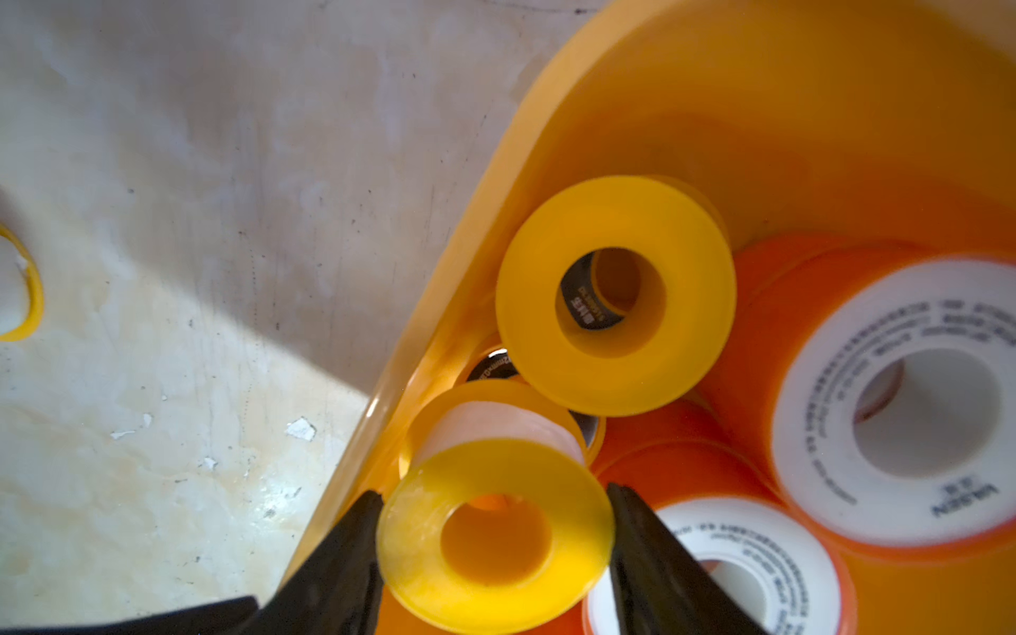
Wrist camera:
the plain yellow spool at (615, 371) width ... 60 mm.
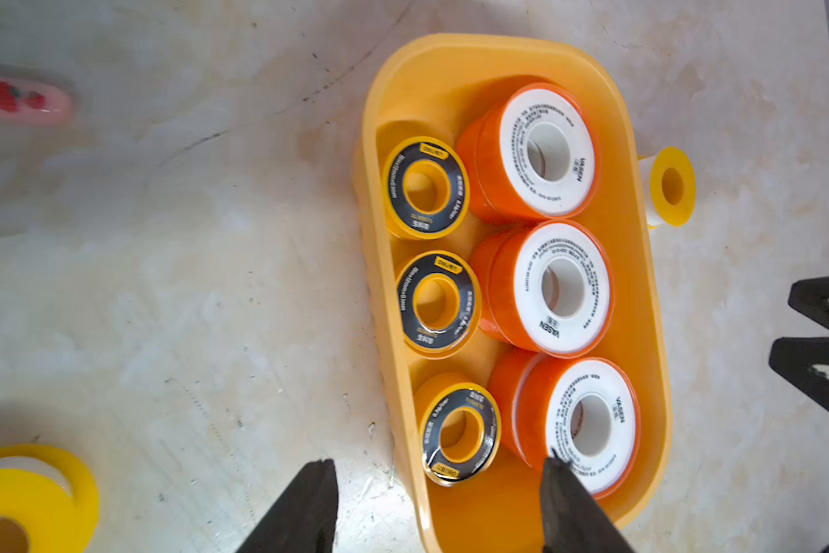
the orange-rimmed sealing tape at (528, 150) width ... 76 mm.
